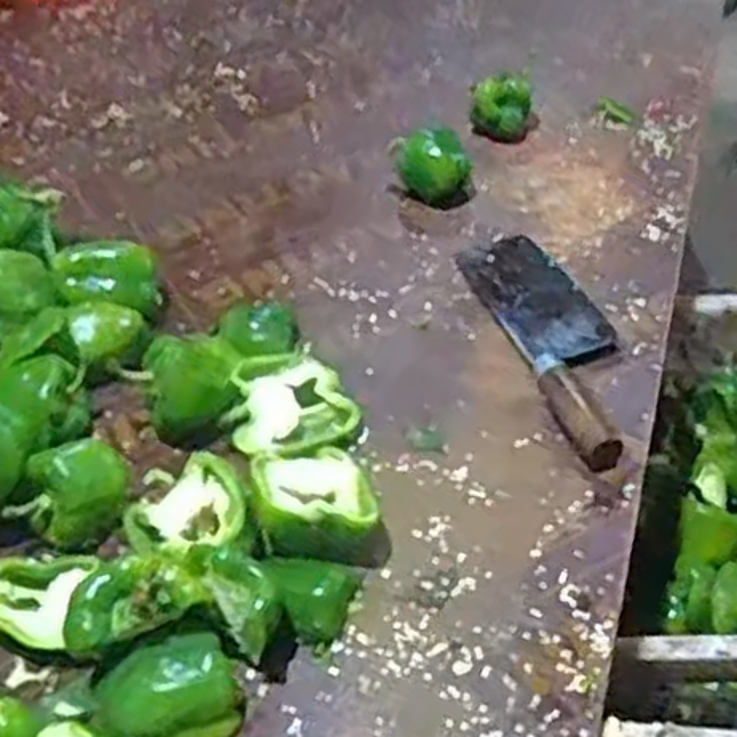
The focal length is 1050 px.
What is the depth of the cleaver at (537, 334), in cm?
73.6
